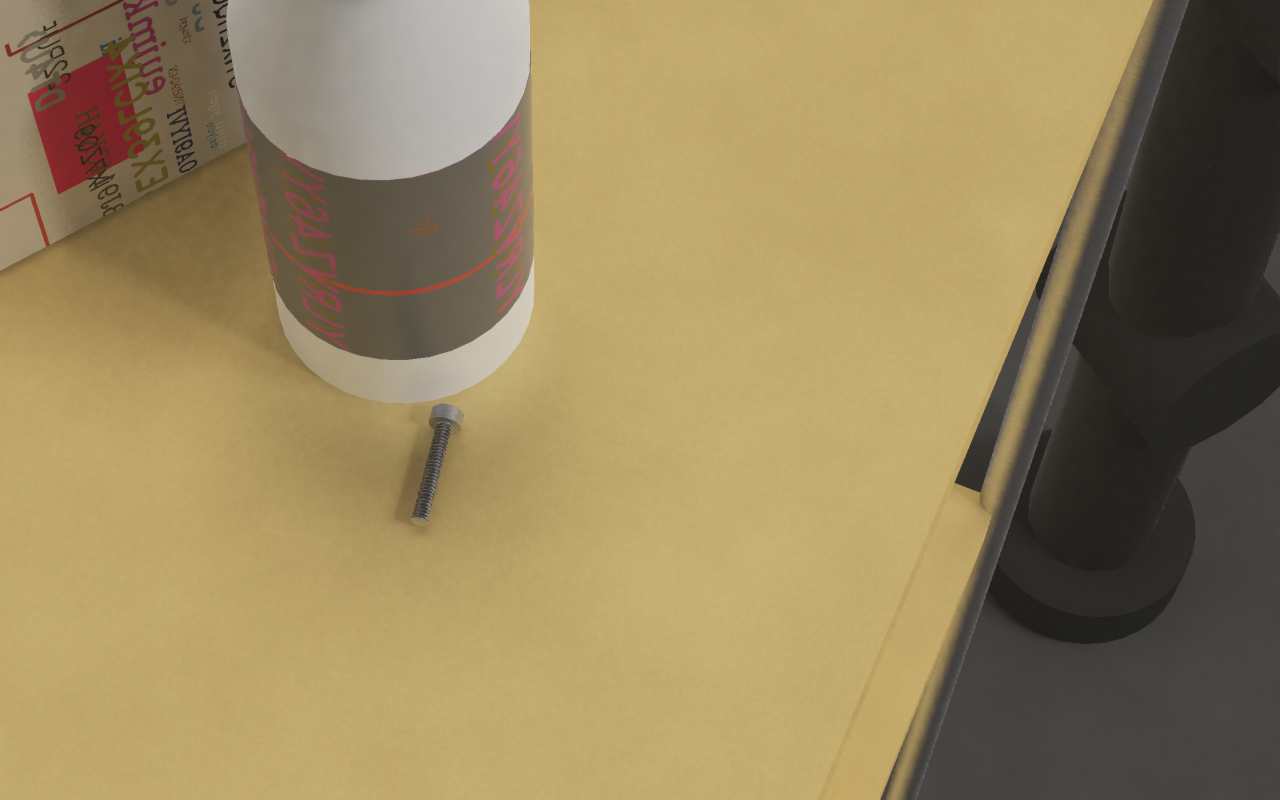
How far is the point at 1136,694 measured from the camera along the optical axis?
105.7cm

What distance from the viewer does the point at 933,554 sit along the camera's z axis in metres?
0.748

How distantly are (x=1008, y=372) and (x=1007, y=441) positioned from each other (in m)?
0.419

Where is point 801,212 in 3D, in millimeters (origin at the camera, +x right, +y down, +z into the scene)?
(30, -34, 464)

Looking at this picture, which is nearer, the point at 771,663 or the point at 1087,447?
the point at 771,663

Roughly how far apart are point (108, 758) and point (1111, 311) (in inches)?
21.97

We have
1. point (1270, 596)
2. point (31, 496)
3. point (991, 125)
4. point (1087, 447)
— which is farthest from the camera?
point (1270, 596)

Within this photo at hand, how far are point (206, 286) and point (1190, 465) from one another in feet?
2.407

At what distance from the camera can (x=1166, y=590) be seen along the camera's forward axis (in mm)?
1046

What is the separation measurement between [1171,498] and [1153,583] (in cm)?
4.1

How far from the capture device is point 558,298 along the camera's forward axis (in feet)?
1.487

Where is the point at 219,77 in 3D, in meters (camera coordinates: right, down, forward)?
(-0.074, -0.057, 0.447)

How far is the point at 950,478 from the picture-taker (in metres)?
0.438

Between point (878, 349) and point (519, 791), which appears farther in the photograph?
point (878, 349)

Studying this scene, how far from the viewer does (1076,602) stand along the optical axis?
1.039 m

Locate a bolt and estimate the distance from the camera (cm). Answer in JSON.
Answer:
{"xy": [444, 428], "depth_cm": 43.5}

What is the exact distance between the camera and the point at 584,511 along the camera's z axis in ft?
1.418

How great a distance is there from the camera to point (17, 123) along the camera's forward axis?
0.424 m
